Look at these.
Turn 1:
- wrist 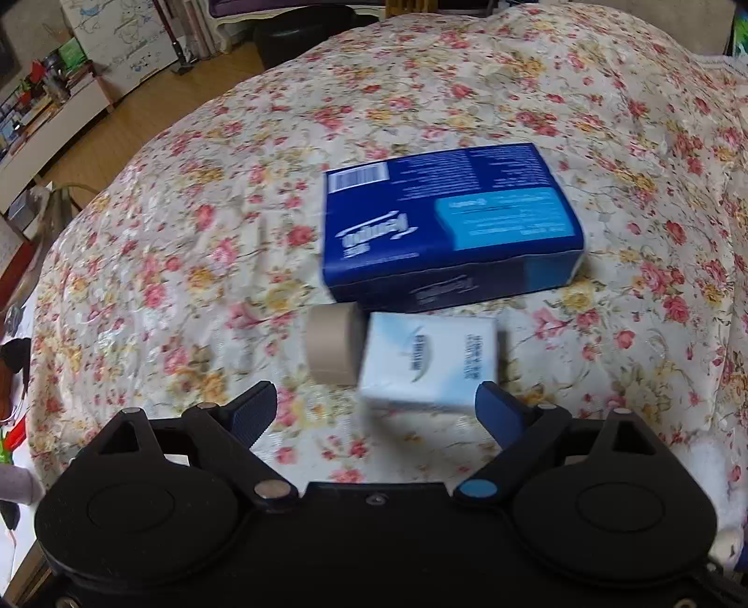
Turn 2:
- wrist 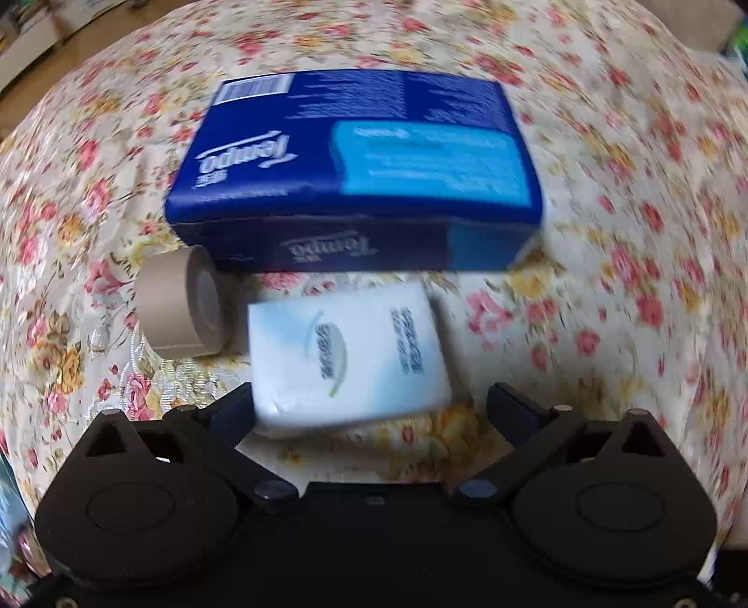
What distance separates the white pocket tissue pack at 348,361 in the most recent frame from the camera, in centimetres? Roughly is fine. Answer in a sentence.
The camera sees the white pocket tissue pack at 348,361 in the most recent frame at a depth of 12 cm.
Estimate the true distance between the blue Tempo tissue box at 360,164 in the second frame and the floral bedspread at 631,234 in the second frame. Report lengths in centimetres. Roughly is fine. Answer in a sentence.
The distance separating the blue Tempo tissue box at 360,164 in the second frame and the floral bedspread at 631,234 in the second frame is roughly 19 cm.
